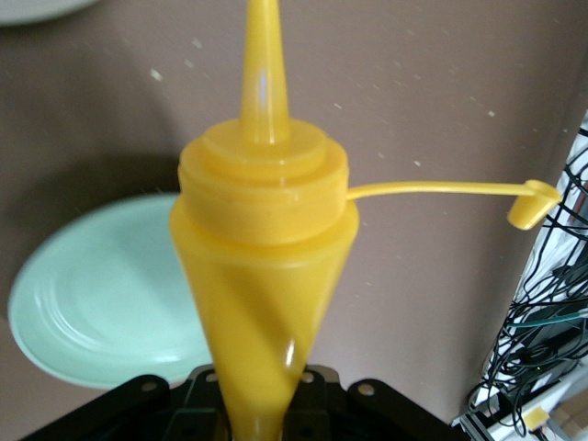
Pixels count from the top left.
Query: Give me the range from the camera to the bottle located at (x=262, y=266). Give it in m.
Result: 0.079 m
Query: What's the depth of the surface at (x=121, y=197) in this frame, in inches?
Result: 9.4 in
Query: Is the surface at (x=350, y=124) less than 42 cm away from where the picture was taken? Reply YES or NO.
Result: YES
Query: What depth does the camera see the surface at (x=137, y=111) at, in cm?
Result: 21.5 cm
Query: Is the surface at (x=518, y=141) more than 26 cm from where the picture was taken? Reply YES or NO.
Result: YES
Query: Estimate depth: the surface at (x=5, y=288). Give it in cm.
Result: 24.3 cm
